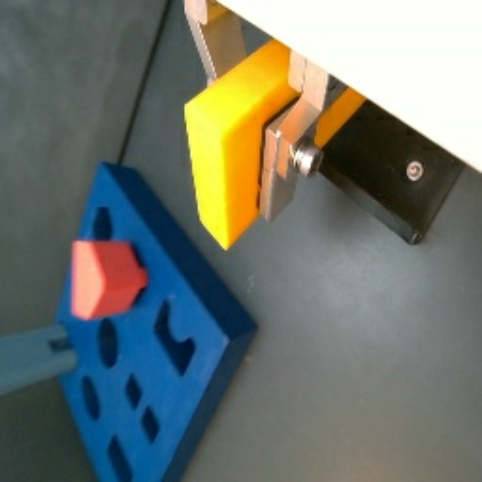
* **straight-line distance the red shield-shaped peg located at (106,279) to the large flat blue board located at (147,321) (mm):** 58
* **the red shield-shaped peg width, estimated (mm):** 69
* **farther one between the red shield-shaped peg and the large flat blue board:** large flat blue board
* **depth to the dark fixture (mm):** 213
